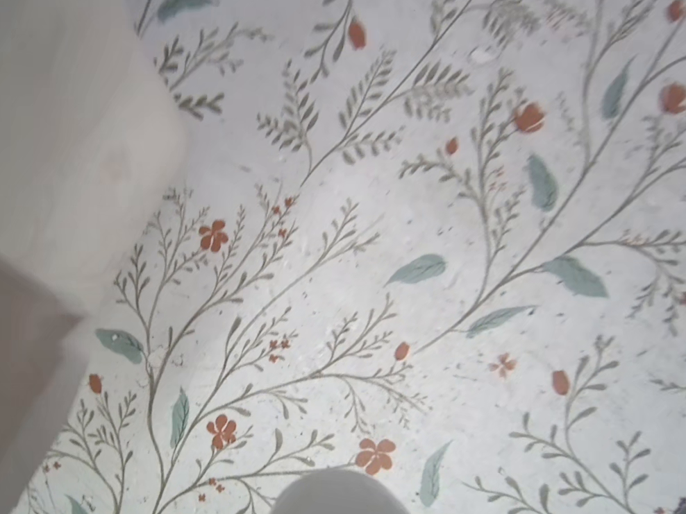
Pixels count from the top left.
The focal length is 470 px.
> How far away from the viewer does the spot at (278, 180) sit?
About 21.5 cm.
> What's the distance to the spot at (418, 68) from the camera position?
About 21.9 cm.
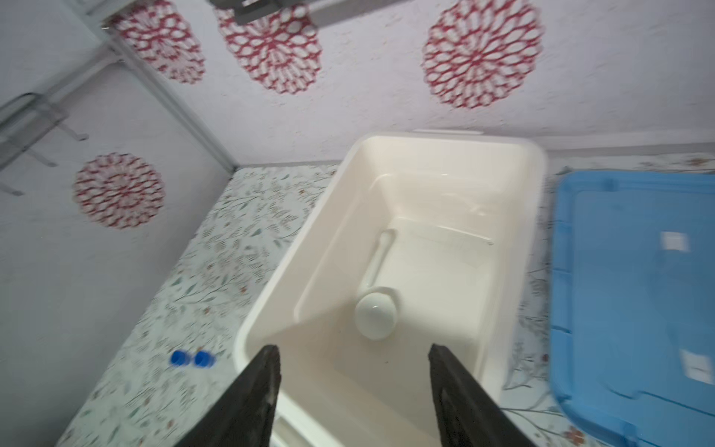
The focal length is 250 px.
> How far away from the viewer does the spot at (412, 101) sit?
About 49.3 cm.
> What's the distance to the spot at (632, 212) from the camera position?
About 35.3 cm.
